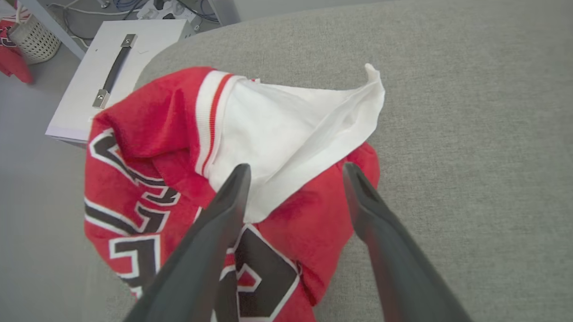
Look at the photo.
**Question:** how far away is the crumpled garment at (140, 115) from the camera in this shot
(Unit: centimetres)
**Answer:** about 12.3 centimetres

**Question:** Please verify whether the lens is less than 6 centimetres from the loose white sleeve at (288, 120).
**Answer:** no

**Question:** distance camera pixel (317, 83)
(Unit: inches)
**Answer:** about 7.9 inches

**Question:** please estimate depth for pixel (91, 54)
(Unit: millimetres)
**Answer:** about 551 millimetres

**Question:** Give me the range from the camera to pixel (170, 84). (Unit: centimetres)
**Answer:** about 13.0 centimetres

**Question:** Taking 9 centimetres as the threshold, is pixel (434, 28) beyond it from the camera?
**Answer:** yes

